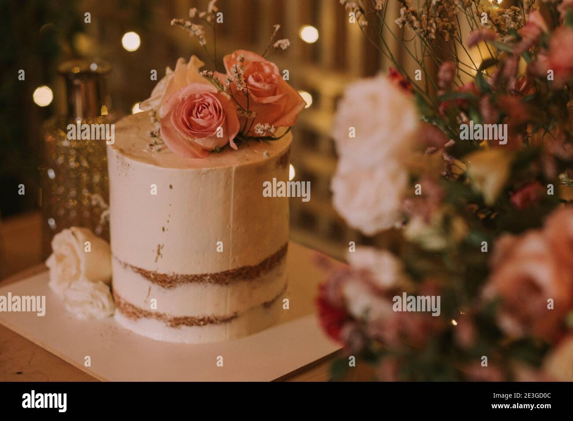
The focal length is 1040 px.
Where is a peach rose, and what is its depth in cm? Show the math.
Pixel: (265, 91)
Edge pixels: (232, 53), (294, 124)
Apparent span = √((294 - 232)² + (124 - 53)²) = 94 px
Actual span ≈ 8.3 cm
Depth = focal length · actual span / apparent span = 1040 · 8.3 / 94 = 91.8 cm
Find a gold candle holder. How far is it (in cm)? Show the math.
Pixel: (76, 156)
Edge pixels: (45, 256), (85, 60)
Apparent span = √((85 - 45)² + (256 - 60)²) = 200 px
Actual span ≈ 21.1 cm
Depth = focal length · actual span / apparent span = 1040 · 21.1 / 200 = 109.7 cm
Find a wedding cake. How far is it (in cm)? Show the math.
Pixel: (191, 205)
Edge pixels: (143, 334), (274, 27)
Apparent span = √((274 - 143)² + (334 - 27)²) = 334 px
Actual span ≈ 29.7 cm
Depth = focal length · actual span / apparent span = 1040 · 29.7 / 334 = 92.5 cm
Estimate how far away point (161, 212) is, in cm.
90.6
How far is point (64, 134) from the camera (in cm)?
109.8
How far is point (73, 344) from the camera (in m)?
0.952
